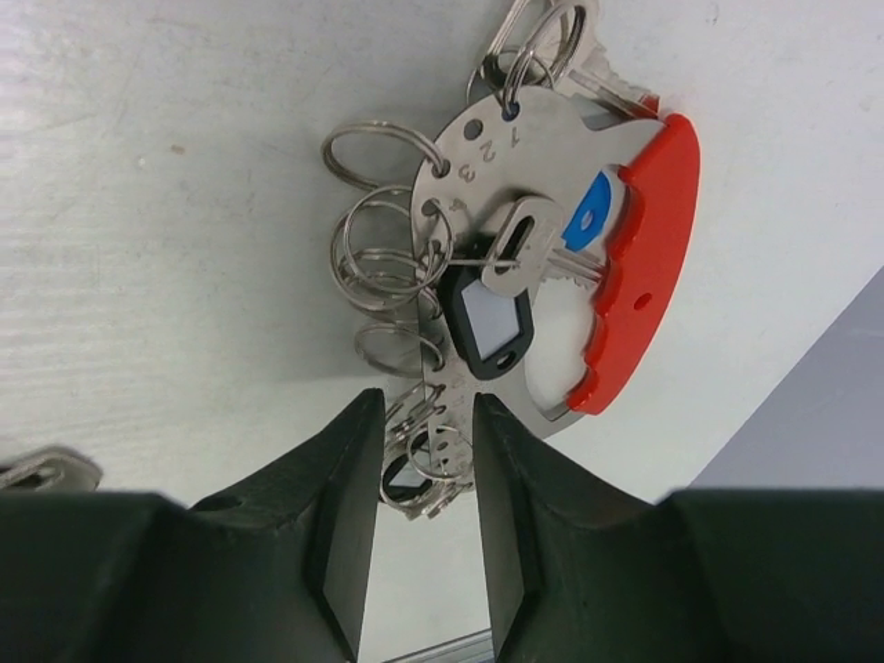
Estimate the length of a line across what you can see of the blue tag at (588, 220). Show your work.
Real size ≈ 1.9 cm
Opposite edges: (571, 250), (610, 184)
Size in the image = √((610 − 571)² + (250 − 184)²) = 77 px
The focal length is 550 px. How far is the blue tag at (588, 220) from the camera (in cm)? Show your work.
Depth = focal length × real size ÷ size in the image = 550 × 1.9 ÷ 77 = 13.6 cm
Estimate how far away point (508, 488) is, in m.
0.084
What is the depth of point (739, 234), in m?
0.179
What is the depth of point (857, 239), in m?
0.211
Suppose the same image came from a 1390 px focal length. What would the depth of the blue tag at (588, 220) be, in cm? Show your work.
Depth = focal length × real size ÷ size in the image = 1390 × 1.9 ÷ 77 = 34.3 cm
